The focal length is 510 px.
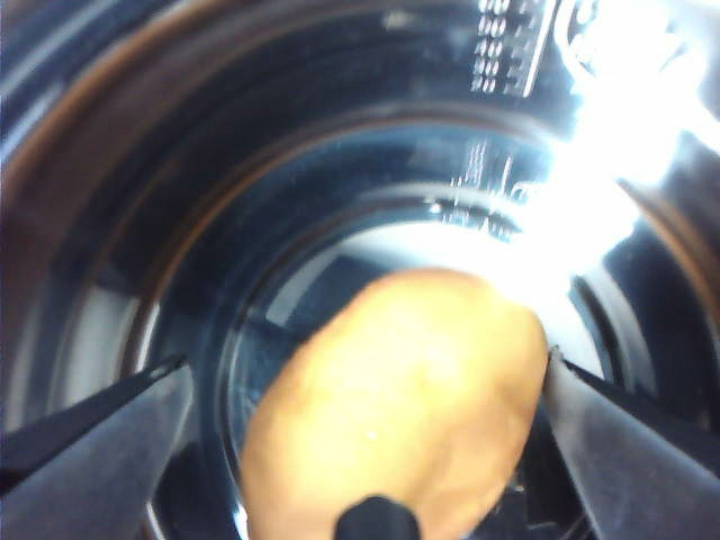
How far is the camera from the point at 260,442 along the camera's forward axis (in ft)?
0.35

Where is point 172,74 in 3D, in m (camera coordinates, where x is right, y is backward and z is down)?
(-0.048, -0.125, -0.047)

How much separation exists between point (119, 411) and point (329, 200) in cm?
9.9

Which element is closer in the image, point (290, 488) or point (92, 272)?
point (290, 488)

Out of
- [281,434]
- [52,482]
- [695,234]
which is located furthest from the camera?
[695,234]

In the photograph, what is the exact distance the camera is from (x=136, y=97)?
0.411 ft

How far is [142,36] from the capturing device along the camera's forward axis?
115 millimetres

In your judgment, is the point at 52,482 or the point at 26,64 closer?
the point at 52,482

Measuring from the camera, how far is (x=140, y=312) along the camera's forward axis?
161 mm

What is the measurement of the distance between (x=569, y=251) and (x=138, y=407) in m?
0.12

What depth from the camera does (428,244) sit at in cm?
17.8

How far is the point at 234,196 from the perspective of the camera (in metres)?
0.16

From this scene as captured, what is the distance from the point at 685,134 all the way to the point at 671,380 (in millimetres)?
66

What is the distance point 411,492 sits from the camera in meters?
0.10

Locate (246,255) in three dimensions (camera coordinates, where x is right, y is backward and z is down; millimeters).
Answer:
(-42, -176, -4)

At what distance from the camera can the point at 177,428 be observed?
120mm

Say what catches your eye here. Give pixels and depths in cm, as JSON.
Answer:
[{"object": "potato", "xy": [394, 398], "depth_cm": 10.0}]

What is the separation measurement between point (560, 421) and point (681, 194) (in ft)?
0.20
